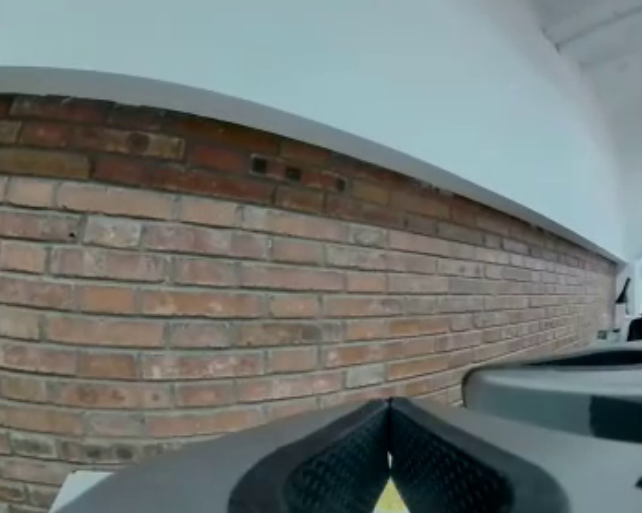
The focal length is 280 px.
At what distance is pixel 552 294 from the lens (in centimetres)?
107.7

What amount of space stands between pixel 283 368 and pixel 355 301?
0.221 metres

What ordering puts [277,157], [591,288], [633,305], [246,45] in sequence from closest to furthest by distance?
[246,45] → [277,157] → [591,288] → [633,305]

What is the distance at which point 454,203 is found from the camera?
809 mm

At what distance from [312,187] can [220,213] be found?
0.206m

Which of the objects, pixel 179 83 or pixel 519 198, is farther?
pixel 519 198

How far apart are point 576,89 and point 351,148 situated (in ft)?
6.847

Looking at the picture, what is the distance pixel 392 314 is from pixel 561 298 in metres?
1.182

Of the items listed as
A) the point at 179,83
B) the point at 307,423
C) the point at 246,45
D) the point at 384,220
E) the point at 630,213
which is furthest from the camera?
the point at 630,213

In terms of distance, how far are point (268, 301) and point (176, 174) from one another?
12.05 inches

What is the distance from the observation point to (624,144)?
182.6 centimetres

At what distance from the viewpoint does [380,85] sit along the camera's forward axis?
559mm

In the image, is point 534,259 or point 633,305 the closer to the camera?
point 534,259

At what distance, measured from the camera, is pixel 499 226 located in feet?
2.966

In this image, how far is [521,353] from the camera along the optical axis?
92.3 cm

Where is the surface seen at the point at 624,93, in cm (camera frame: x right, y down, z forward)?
(291.7, -178.2, 154.7)

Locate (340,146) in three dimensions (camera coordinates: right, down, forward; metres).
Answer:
(0.035, -0.234, 0.579)

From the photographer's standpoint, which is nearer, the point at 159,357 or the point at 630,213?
the point at 159,357

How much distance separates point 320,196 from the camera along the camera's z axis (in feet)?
2.086

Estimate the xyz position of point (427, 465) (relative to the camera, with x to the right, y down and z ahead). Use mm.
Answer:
(32, 70, 73)

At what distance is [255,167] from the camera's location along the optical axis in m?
0.583

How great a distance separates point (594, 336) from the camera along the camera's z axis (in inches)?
55.19

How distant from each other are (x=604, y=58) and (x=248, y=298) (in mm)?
3220
